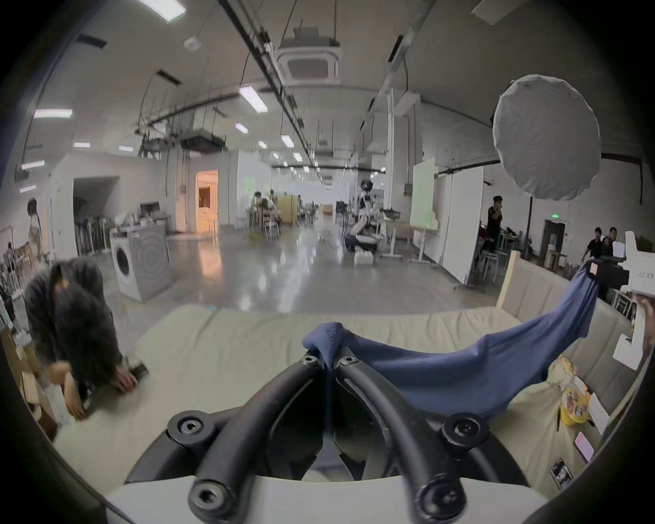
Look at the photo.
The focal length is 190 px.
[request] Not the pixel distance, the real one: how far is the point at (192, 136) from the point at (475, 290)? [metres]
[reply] 7.80
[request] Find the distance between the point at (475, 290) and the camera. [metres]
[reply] 2.40
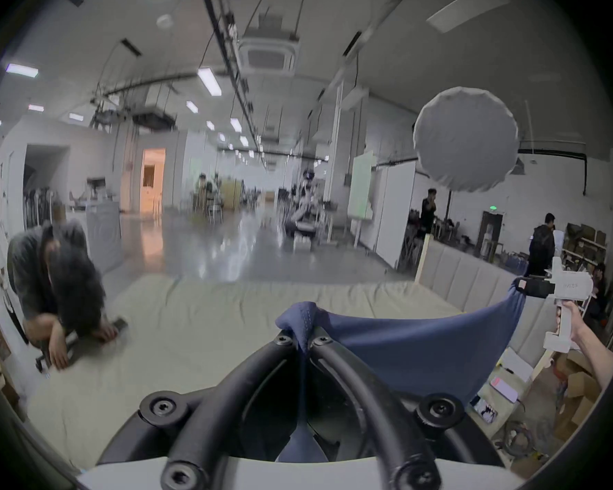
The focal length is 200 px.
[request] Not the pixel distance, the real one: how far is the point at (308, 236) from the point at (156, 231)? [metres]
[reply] 3.46
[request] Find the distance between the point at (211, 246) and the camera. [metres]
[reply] 3.17
